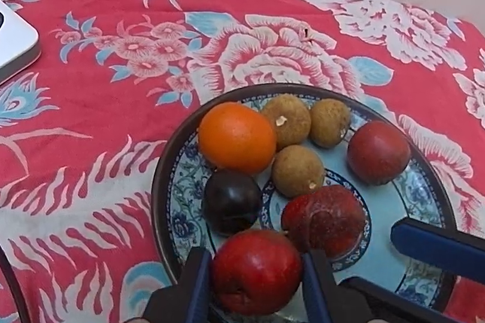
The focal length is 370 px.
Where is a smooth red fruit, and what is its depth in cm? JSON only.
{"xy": [327, 219], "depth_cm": 13.7}
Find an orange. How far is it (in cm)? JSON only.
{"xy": [238, 137], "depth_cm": 14.8}
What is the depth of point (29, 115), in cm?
16.7
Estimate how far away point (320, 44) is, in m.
0.254
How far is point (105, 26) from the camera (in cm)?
21.6
